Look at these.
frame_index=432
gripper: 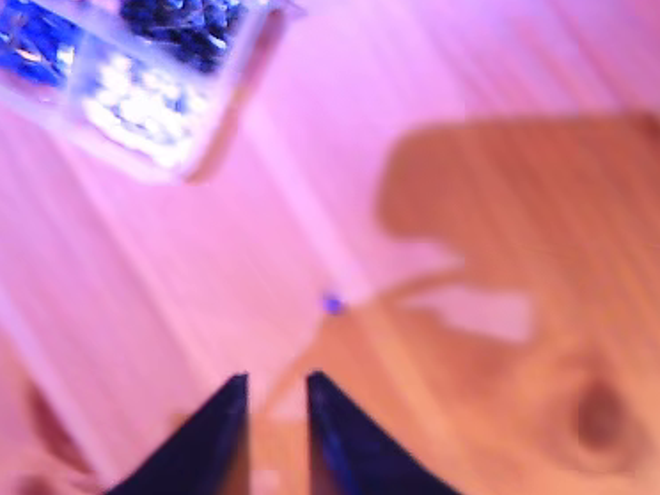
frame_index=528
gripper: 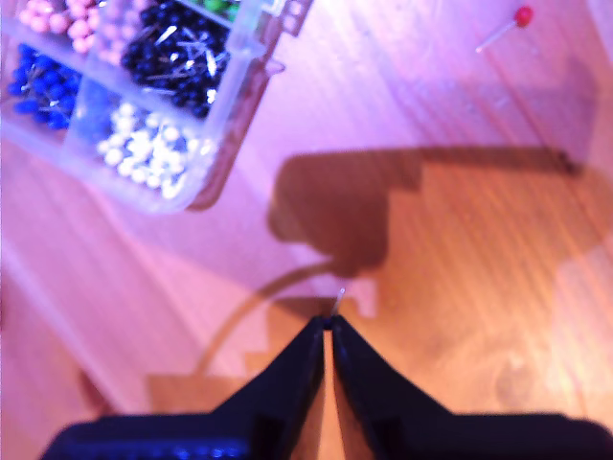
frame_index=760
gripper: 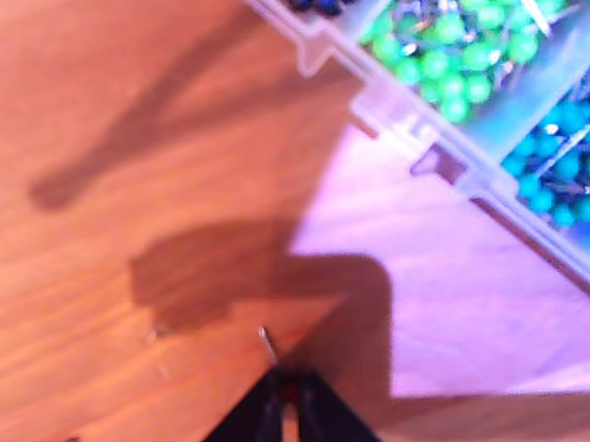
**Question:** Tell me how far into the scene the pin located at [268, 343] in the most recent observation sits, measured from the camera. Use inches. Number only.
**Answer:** 5.1

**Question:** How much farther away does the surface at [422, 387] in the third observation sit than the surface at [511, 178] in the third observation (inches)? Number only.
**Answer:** 1.2

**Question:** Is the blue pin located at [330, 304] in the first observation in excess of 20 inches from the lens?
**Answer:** No.

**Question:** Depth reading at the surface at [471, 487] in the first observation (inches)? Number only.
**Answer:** 8.1

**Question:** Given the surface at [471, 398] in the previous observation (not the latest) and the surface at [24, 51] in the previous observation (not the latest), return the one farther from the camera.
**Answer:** surface at [471, 398] in the previous observation (not the latest)

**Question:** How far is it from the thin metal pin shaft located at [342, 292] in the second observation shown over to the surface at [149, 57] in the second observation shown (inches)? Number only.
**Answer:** 3.2

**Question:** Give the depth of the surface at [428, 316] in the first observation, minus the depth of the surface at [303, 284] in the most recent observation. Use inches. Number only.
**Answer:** 2.7

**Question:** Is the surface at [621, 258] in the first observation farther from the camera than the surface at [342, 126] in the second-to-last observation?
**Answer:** Yes.

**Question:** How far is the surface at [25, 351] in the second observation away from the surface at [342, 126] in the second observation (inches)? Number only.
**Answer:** 5.6

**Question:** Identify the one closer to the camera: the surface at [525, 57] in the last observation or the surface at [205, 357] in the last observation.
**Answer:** surface at [525, 57] in the last observation

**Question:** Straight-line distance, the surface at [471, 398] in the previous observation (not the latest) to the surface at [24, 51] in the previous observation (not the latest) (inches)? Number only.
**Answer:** 6.4

